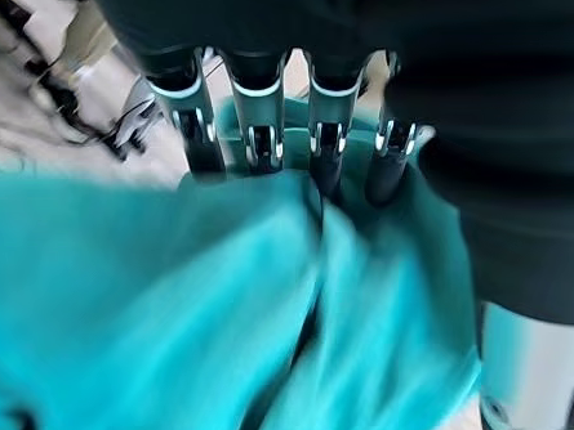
Of the surface at (25, 138) and the surface at (566, 93), the more distant from the viewpoint is the surface at (25, 138).
The camera sees the surface at (399, 95) at a depth of 8.7 cm.
As far as I can tell, the surface at (499, 286) is 10.9 cm from the camera.
Looking through the camera, the surface at (489, 134) is about 7.5 cm away.
The distance between the lens and the surface at (524, 164) is 7.8 cm.
Measured from the camera, the surface at (297, 17) is 9.4 cm away.
The surface at (399, 95) lies at a distance from the surface at (25, 138) of about 149.8 cm.
